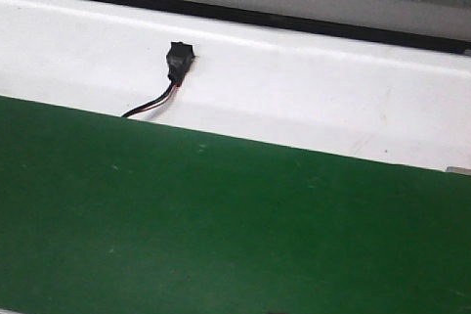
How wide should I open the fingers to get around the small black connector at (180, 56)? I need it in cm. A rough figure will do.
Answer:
approximately 2 cm
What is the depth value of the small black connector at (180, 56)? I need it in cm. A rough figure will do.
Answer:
approximately 44 cm
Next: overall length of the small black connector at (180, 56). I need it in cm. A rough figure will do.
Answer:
approximately 4 cm
